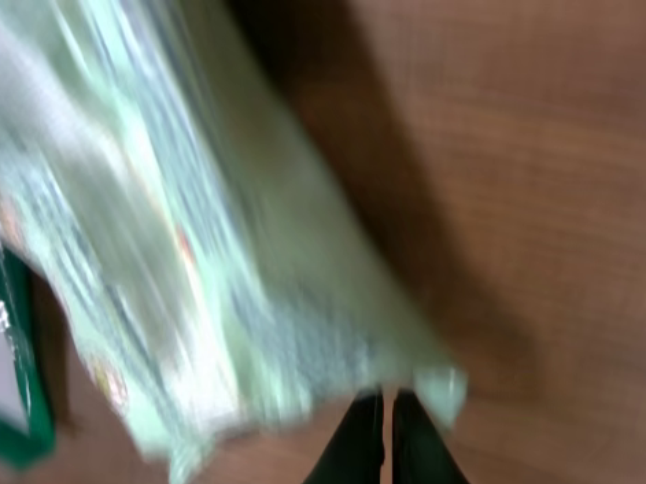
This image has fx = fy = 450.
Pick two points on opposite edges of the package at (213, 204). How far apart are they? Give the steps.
Real size ≈ 5.5 cm
Edges: (63, 302), (309, 142)
Apparent size = √((309 - 63)² + (302 - 142)²) = 293 px
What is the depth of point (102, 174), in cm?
7.4
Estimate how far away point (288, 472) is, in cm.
13.0
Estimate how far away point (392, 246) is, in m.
0.092
